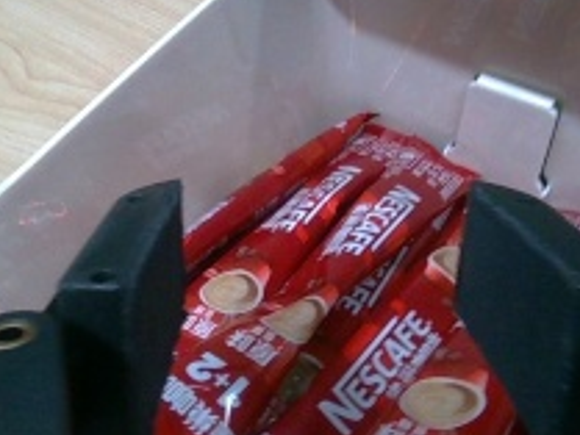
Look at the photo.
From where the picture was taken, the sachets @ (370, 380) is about 13.1 cm away.
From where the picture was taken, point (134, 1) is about 34.8 cm away.
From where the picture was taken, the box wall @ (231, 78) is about 16.4 cm away.
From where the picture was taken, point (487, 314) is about 9.4 cm away.
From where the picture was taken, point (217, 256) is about 16.1 cm away.
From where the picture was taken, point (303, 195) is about 18.0 cm away.
